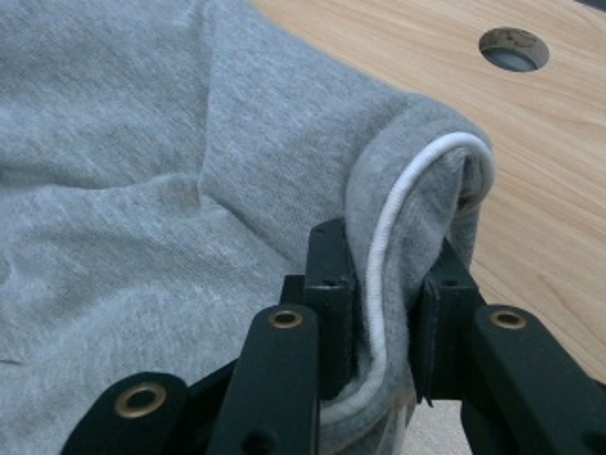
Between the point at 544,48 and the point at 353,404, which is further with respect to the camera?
the point at 544,48

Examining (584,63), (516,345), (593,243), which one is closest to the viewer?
(516,345)

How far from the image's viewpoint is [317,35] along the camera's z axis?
300mm

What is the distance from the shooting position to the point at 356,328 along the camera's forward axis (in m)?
0.083

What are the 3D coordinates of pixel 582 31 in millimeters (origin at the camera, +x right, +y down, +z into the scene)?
(208, -146, 287)

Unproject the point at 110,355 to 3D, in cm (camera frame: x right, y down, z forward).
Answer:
(-5.2, 3.5, 11.7)

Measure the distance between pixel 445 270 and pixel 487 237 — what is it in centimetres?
14.6

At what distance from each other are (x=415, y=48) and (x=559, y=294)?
193 millimetres

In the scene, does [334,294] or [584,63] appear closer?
[334,294]

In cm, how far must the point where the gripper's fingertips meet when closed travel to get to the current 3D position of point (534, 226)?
14.5

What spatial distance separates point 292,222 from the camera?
0.127 meters

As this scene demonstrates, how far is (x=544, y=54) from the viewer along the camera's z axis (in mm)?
277

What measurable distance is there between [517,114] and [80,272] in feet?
0.826

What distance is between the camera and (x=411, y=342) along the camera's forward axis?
3.23 inches

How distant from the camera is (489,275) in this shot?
19.8cm

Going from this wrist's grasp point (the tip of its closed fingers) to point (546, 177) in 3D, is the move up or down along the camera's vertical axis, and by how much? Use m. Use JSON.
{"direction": "up", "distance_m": 0.035}

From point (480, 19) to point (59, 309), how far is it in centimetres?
32.4

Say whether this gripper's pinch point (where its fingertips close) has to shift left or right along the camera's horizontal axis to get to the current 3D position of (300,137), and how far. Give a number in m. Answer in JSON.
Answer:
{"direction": "left", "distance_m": 0.019}

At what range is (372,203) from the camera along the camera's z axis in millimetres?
84

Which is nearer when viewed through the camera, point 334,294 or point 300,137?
point 334,294

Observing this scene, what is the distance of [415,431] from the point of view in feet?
0.547

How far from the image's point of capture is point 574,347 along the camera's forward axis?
0.583 feet

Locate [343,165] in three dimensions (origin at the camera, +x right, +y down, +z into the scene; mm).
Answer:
(11, -17, 111)

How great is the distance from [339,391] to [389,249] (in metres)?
0.029

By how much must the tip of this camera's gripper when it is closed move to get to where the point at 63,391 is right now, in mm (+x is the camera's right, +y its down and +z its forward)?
(-85, 39, 9)

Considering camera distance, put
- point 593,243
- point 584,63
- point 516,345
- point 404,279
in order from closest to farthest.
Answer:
point 516,345
point 404,279
point 593,243
point 584,63
